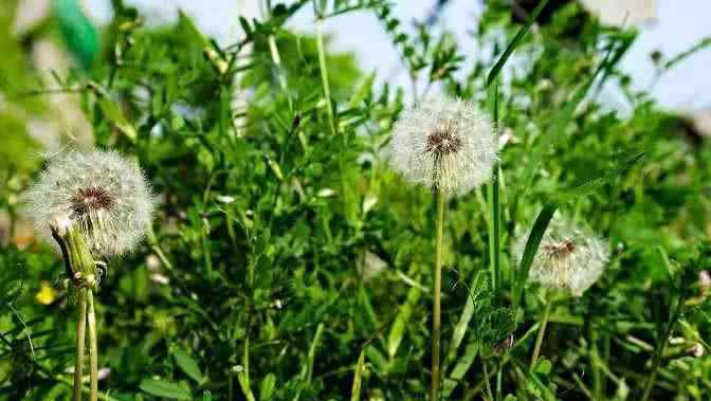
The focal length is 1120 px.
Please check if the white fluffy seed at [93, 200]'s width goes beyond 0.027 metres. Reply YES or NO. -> YES
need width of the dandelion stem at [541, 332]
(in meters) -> 0.003 metres, roughly.
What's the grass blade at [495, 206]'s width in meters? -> I'd put it at 0.004 metres.
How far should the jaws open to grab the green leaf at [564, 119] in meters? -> Probably around 0.005 metres.
